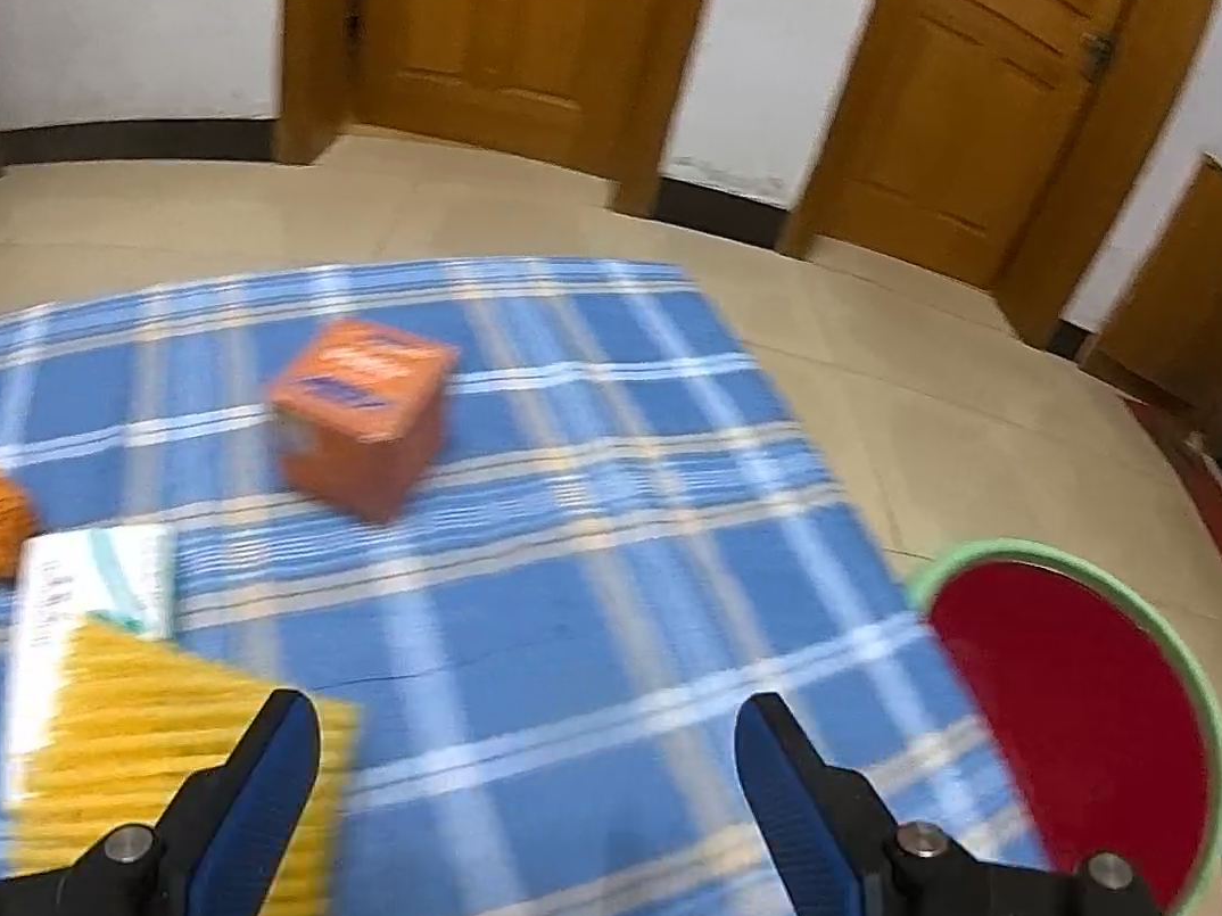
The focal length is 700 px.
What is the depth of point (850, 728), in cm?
20.6
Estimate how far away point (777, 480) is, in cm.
27.6
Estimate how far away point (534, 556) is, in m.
0.23
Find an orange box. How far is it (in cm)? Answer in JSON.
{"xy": [356, 410], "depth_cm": 20.2}
